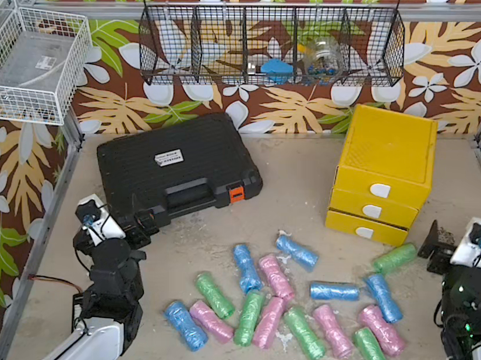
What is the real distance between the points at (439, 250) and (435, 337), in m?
0.22
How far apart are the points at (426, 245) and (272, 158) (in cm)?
52.0
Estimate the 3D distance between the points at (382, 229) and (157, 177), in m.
0.55
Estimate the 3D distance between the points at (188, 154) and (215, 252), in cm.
26.3
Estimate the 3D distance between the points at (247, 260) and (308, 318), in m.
0.18
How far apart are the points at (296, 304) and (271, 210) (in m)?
0.26
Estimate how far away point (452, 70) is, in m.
1.11
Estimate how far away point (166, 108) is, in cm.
119.9
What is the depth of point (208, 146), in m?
1.12
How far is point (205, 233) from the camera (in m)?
1.04
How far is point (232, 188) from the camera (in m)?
1.04
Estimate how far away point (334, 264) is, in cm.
98.2
